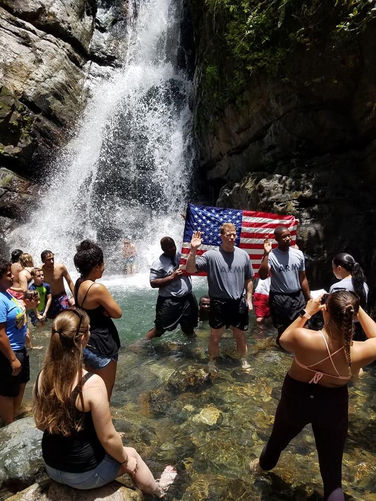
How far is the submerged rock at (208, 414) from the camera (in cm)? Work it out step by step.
Opposite edges: (193, 416), (220, 416)
True size ≈ 32.9 cm
Apparent size = 220 - 193 = 27 px
Focal length ≈ 340 px
Depth = focal length · true size / apparent size = 340 · 32.9 / 27 = 414.3 cm
